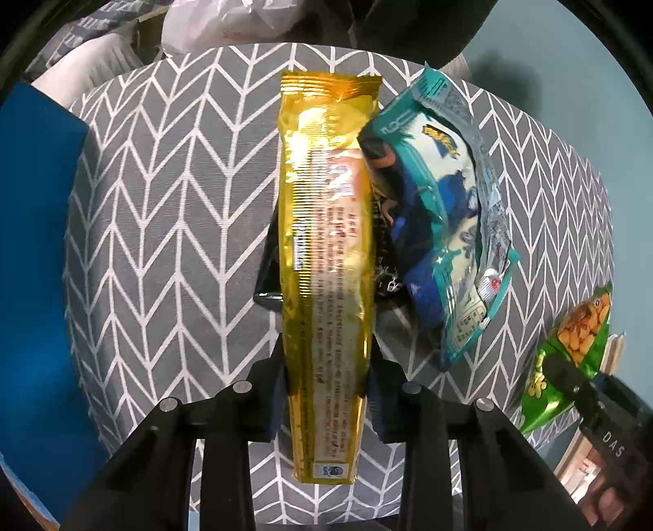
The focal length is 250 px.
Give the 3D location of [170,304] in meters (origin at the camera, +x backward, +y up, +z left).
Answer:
(-0.098, -0.014, 0.070)

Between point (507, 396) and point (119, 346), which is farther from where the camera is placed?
point (507, 396)

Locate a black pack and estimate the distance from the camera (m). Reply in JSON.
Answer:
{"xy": [267, 281], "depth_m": 0.100}

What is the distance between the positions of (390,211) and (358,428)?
87 mm

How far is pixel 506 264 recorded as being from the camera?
0.113 metres

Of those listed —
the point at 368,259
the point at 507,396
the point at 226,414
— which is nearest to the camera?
the point at 226,414

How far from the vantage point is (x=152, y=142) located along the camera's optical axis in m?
0.092

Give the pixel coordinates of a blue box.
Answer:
[32,266]

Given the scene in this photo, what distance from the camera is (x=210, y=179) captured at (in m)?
0.097

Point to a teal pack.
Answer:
(444, 220)

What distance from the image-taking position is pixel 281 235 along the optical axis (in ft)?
0.274

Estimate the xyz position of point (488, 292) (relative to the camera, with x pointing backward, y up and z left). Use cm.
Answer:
(-11.1, -0.9, -8.6)

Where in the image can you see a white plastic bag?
(229,20)

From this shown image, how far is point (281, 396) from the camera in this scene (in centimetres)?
8.2

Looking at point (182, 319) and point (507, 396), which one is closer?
point (182, 319)

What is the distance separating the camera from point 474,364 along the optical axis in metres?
0.117

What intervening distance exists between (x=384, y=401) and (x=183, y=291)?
0.093 m

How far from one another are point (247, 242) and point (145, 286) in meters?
0.055

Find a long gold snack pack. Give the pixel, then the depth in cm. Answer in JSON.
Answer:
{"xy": [326, 244], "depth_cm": 8.3}

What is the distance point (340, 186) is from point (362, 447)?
12.9cm

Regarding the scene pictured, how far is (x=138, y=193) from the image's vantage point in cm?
9.3

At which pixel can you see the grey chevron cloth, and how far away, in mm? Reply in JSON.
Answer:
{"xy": [163, 244], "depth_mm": 96}

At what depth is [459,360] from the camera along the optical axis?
4.54 inches
